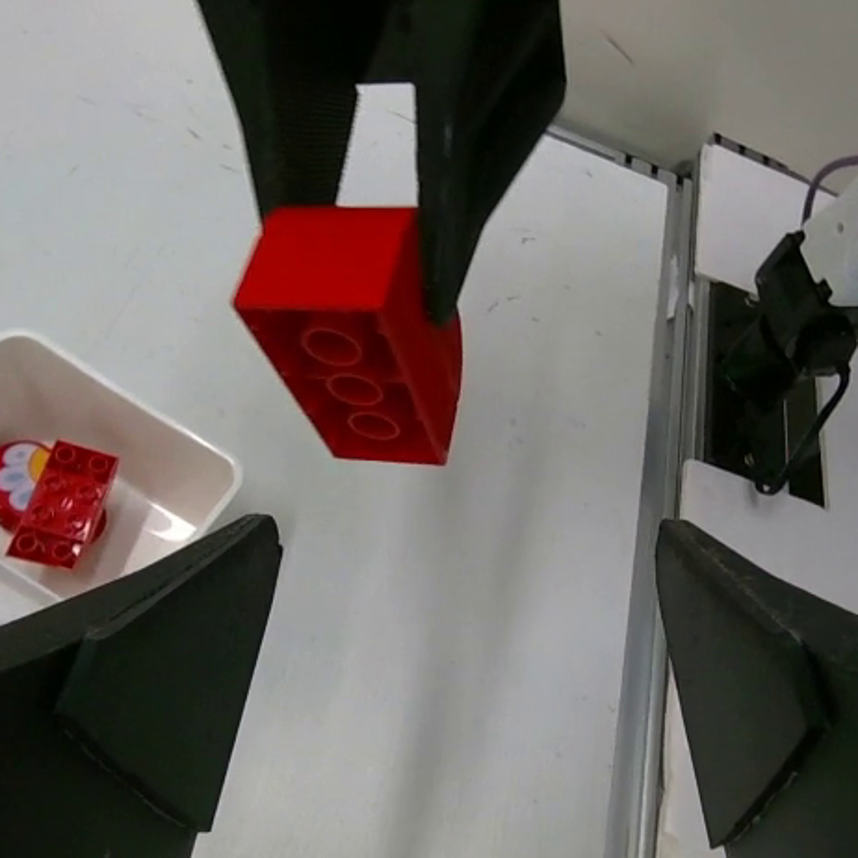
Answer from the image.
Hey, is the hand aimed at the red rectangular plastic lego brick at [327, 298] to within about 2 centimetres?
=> No
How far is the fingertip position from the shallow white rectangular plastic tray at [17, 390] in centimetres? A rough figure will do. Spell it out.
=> Thirty-four centimetres
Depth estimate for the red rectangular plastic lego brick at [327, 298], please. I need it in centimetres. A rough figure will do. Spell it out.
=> Fourteen centimetres
